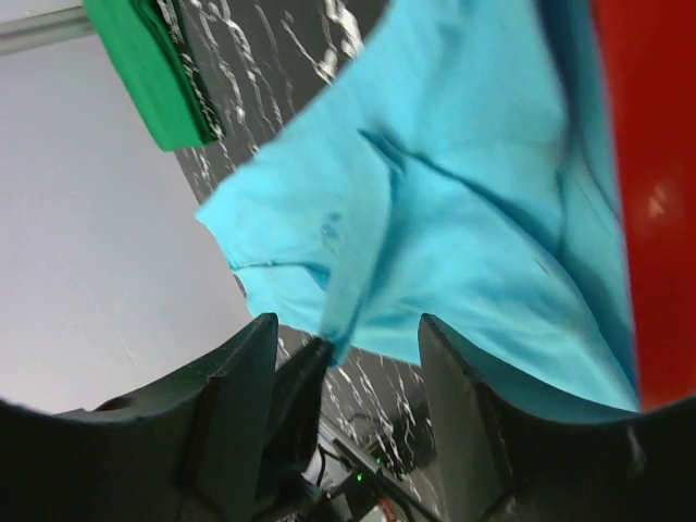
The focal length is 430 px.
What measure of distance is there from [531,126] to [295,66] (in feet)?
0.610

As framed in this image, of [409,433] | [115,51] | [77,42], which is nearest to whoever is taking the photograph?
[409,433]

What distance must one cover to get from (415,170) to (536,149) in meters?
0.073

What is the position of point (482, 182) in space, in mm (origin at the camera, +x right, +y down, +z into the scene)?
(59, -38, 194)

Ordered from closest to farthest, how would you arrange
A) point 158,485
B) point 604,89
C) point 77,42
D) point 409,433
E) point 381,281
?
1. point 158,485
2. point 604,89
3. point 381,281
4. point 409,433
5. point 77,42

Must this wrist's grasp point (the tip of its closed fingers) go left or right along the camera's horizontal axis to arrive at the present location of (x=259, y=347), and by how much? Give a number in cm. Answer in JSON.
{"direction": "left", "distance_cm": 2.4}

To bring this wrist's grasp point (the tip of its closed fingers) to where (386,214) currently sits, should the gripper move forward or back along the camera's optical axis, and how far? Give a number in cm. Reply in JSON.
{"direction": "forward", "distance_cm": 9.9}

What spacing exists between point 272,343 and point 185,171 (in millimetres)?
607

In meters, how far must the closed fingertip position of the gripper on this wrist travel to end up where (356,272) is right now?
0.134

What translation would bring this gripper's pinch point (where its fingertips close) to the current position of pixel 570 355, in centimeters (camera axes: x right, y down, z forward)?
(9.8, 2.0, 3.7)

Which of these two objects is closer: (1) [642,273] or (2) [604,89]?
(2) [604,89]

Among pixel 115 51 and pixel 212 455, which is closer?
pixel 212 455

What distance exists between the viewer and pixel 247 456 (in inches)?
4.12

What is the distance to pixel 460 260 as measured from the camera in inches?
9.06

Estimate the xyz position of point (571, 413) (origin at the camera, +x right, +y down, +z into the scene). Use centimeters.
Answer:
(3.2, 2.2, 6.2)

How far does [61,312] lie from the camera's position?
660 mm

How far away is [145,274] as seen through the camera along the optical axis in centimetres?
71.4

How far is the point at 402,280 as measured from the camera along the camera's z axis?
0.275 metres

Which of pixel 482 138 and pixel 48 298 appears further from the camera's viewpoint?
pixel 48 298

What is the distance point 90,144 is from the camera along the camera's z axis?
639 mm

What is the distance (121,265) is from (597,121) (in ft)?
2.358

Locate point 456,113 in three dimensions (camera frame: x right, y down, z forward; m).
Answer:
(0.045, -0.066, 0.184)

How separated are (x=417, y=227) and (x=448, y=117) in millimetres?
71

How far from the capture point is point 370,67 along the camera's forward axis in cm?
21.0

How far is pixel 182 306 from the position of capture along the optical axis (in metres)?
0.755

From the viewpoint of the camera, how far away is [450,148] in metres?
0.197

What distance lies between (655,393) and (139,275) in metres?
0.718
